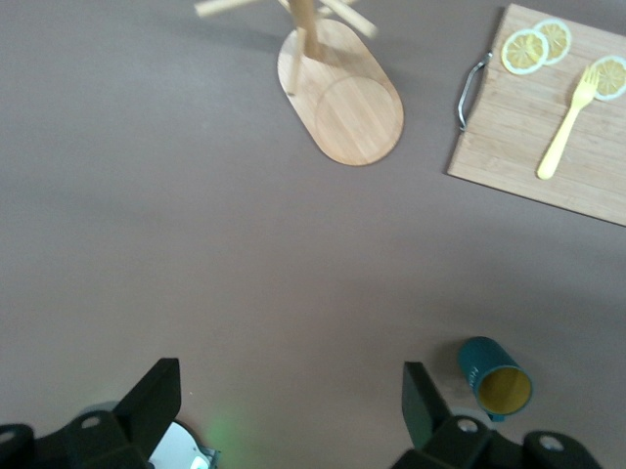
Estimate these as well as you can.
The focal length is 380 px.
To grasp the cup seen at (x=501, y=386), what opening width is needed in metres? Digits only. 0.074
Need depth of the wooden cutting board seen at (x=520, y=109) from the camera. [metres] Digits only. 0.537
